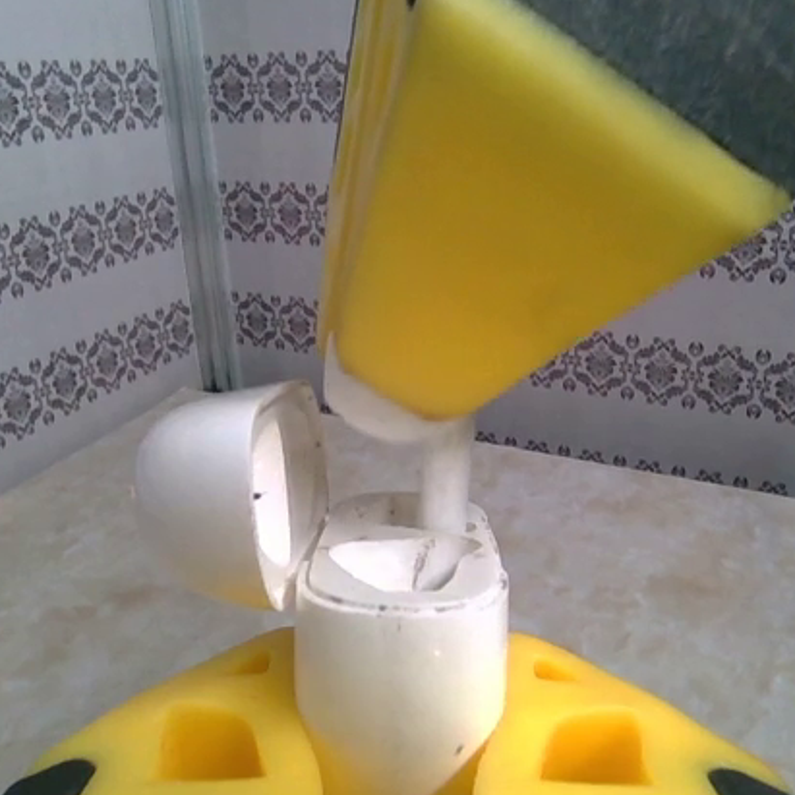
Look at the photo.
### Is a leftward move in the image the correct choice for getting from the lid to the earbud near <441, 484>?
no

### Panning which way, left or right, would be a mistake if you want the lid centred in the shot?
right

